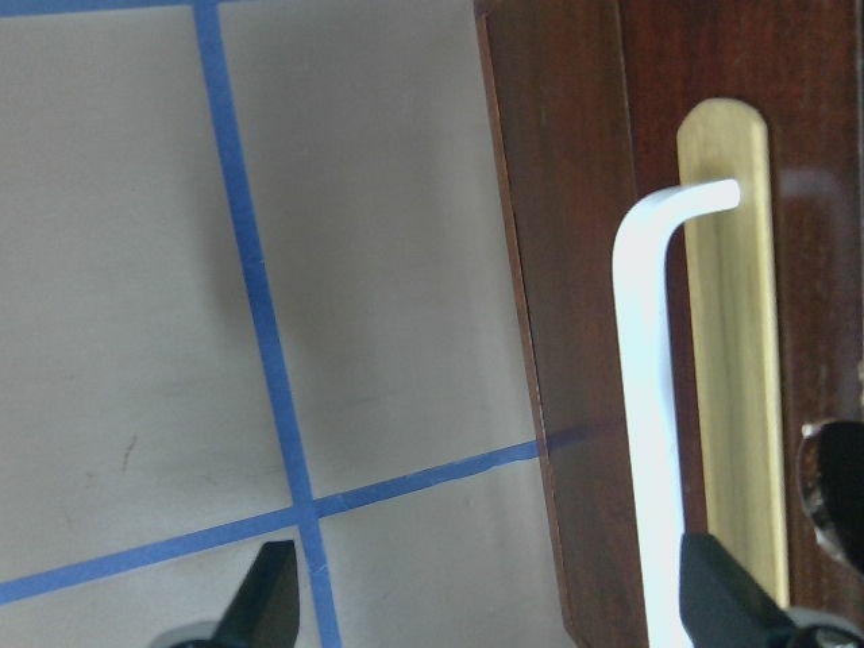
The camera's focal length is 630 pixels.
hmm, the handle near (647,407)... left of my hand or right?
The answer is right.
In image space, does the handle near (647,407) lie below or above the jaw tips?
In the camera image, the handle near (647,407) is above the jaw tips.
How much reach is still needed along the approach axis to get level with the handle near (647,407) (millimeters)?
11 millimeters or so.
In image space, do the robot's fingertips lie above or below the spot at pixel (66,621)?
The robot's fingertips appear above the spot at pixel (66,621) in the camera image.
